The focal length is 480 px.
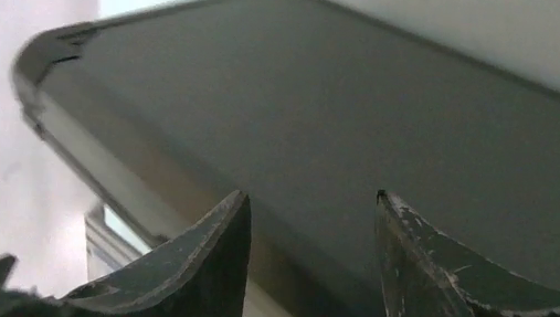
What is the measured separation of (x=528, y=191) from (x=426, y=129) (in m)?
0.060

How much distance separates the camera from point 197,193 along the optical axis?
201mm

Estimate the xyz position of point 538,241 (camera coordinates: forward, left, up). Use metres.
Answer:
(0.195, -0.110, -0.035)

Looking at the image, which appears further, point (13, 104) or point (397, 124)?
point (13, 104)

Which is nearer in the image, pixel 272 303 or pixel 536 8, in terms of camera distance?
pixel 272 303

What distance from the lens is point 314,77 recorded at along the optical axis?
0.921 feet

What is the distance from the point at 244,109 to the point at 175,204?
0.221 ft

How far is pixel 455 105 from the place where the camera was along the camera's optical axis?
273 millimetres

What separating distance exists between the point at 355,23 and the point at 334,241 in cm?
22.3

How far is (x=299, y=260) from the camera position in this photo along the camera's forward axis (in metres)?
0.175

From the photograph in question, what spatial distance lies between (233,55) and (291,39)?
0.160 feet

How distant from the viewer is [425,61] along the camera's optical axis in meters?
0.316

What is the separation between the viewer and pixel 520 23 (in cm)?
32.4

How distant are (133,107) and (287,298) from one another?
0.412 feet

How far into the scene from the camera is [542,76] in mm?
321

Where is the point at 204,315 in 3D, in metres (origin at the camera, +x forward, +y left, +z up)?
(0.090, 0.014, -0.029)

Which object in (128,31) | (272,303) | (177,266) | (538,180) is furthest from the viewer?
(128,31)

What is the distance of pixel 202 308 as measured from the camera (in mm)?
89

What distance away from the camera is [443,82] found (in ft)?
0.967

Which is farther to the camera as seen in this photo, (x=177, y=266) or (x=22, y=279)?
(x=22, y=279)

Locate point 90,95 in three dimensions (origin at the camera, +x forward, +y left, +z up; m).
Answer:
(0.246, 0.096, 0.032)

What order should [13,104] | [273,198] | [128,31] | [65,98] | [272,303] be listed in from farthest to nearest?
1. [13,104]
2. [128,31]
3. [65,98]
4. [273,198]
5. [272,303]

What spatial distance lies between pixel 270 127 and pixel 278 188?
0.044 meters
